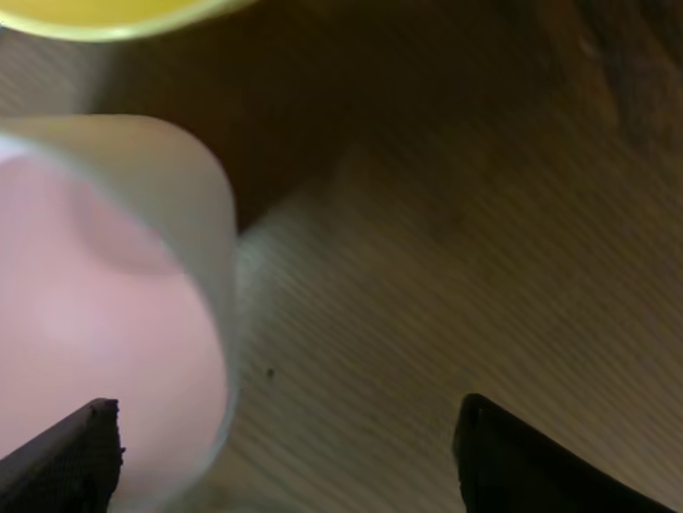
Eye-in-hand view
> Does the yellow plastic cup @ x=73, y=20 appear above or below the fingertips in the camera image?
Above.
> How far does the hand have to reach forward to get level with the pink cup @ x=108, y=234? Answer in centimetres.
About 7.3 centimetres.
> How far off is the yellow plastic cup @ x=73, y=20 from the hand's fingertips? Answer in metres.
About 0.078 metres.
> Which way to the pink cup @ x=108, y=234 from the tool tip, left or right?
Left.
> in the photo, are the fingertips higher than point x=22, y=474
Yes.
